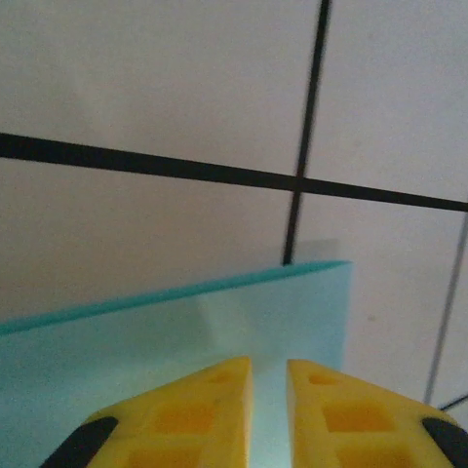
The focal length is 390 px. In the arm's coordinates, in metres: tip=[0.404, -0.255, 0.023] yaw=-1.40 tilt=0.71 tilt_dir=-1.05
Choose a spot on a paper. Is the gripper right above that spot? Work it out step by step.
Paper: at (148, 352)
Going straight down, the gripper lands at: (239, 356)
Error right in the image ≈ -0.024 m
Error up in the image ≈ 0.010 m
Image right, in the arm's axes = (cos(yaw), sin(yaw)) = (cos(-1.40), sin(-1.40)) = (0.170, -0.985)
Image up, in the arm's axes = (-sin(yaw), cos(yaw)) = (0.985, 0.170)
Move = error right * image right + error up * image up = -0.024 * (0.170, -0.985) + 0.010 * (0.985, 0.170) = (0.006, 0.025) m
Target = tip + move = (0.404, -0.255) + (0.006, 0.025) = (0.410, -0.230) m
Distance to move = sqrt(0.006^2 + 0.025^2) = 0.026 m
Lined up (within 0.02 m)? 0.026 >= 0.02, so no
